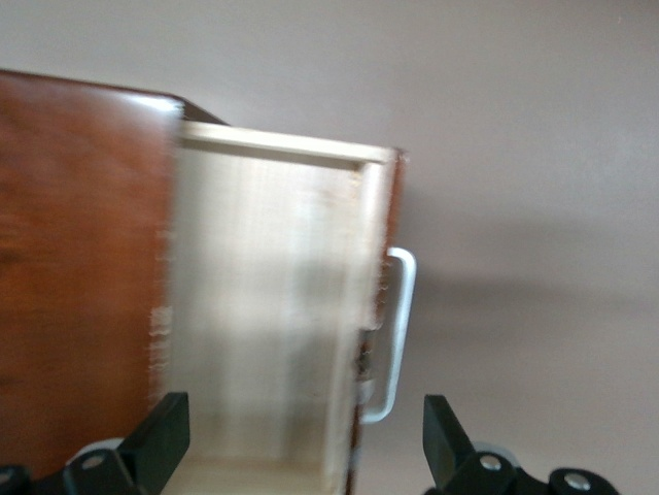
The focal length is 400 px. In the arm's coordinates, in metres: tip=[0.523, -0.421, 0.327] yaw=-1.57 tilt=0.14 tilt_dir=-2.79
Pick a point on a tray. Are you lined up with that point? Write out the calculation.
Tray: at (269, 308)
Where the gripper would land: (310, 269)
Offset right in the picture ~ -0.039 m
Offset up in the picture ~ -0.037 m
Picture right, in the arm's axes = (cos(yaw), sin(yaw)) = (cos(-1.57), sin(-1.57)) = (0.001, -1.000)
Picture up, in the arm's axes = (-sin(yaw), cos(yaw)) = (1.000, 0.001)
Move = offset right * picture right + offset up * picture up = -0.039 * (0.001, -1.000) + (-0.037) * (1.000, 0.001) = (-0.037, 0.039) m
New position = tip + move = (0.523, -0.421) + (-0.037, 0.039) = (0.486, -0.382) m
Distance to move = sqrt((-0.037)**2 + 0.039**2) = 0.054 m
Lined up (within 0.02 m)? 0.054 >= 0.02, so no
